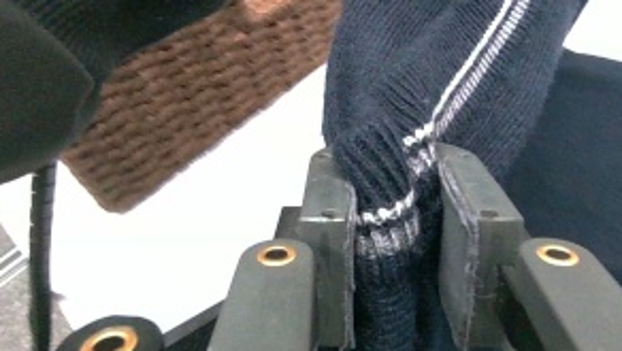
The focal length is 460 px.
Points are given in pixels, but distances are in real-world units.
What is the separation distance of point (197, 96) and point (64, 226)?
125mm

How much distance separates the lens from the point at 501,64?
112mm

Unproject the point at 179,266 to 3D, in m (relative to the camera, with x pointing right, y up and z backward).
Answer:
(-0.077, -0.054, -0.284)

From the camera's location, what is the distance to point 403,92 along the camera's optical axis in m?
0.10

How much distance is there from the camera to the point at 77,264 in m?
0.30

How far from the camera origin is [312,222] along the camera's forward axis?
0.08m

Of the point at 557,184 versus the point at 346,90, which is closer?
the point at 346,90

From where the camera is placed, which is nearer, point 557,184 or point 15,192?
point 557,184

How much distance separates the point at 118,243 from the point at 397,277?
10.22 inches

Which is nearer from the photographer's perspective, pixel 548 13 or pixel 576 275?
pixel 576 275

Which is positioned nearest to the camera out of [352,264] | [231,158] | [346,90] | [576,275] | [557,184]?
[576,275]

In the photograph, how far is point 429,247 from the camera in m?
0.09

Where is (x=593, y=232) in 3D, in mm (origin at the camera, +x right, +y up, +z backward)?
(151, -31, -236)

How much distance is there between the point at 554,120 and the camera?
29.4cm

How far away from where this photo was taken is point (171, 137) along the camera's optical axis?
32.3cm

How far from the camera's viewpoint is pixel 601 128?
0.924 ft

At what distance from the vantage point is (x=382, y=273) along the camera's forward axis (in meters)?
0.09

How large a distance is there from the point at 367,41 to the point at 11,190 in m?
0.35

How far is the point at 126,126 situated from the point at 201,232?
8.2 cm

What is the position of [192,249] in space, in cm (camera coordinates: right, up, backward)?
(-7.1, -4.5, -29.1)

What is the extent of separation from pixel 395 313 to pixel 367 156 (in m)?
0.03

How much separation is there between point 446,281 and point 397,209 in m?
0.02

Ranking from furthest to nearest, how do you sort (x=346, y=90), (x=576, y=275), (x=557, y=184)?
(x=557, y=184)
(x=346, y=90)
(x=576, y=275)
